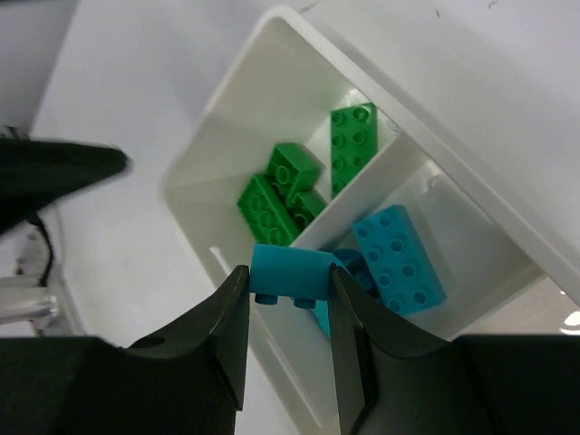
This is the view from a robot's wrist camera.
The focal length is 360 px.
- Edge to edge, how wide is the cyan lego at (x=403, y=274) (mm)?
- Best guess: 35 mm.
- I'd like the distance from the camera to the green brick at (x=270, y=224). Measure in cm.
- 25.6 cm, roughly.
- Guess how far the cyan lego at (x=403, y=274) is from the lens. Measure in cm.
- Close to 21.2 cm.
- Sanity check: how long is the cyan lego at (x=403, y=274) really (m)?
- Roughly 0.063 m.
